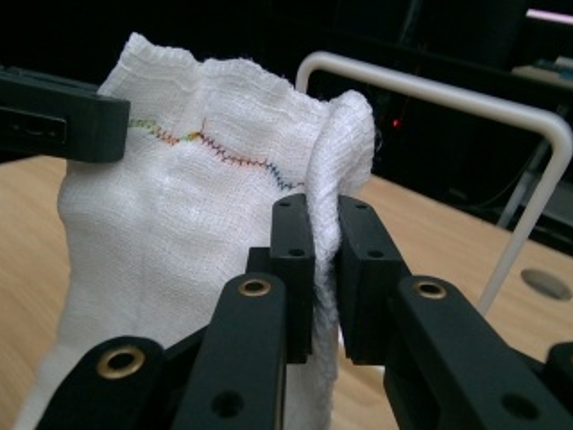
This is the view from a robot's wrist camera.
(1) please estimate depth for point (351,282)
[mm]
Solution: about 77 millimetres
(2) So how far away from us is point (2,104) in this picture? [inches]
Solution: about 5.0 inches
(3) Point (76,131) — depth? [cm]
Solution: about 13.2 centimetres
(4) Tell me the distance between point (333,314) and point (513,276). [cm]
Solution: about 39.5 centimetres
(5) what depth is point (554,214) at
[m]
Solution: about 1.489 metres
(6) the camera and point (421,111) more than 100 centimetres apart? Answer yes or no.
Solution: yes
